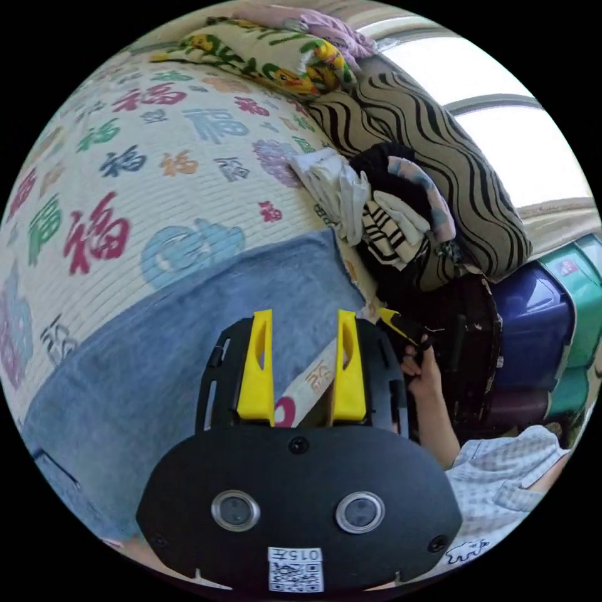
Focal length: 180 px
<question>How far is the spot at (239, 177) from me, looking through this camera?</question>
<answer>around 11.7 inches</answer>
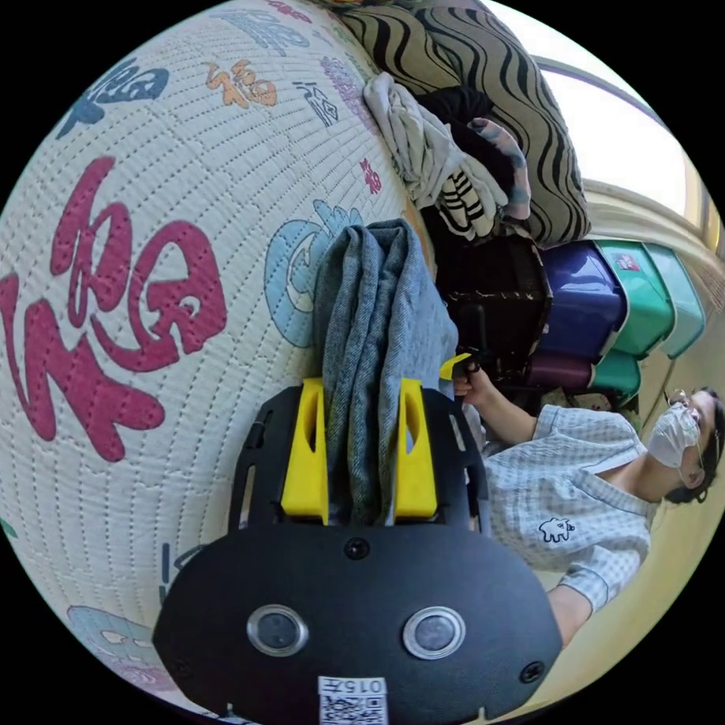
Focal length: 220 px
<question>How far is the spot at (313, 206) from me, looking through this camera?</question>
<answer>around 6.6 inches</answer>
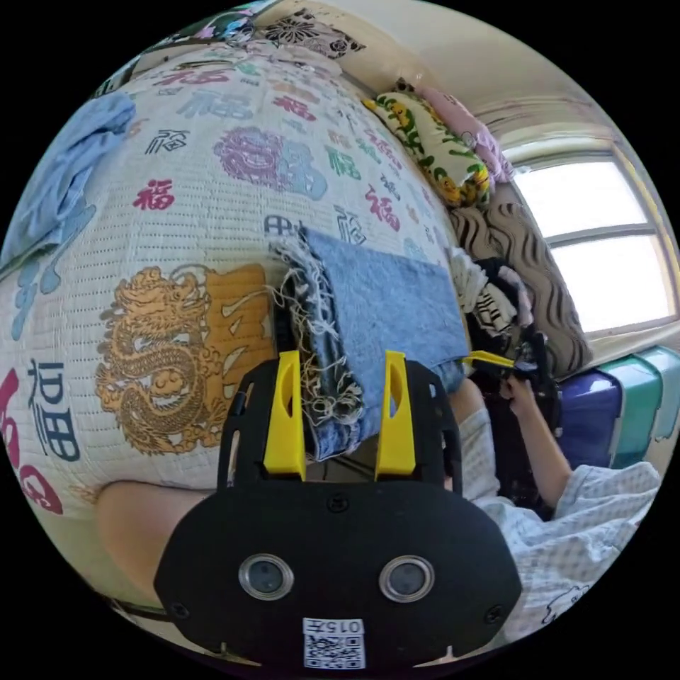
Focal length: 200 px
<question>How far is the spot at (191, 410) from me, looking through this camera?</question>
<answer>around 6.3 inches</answer>
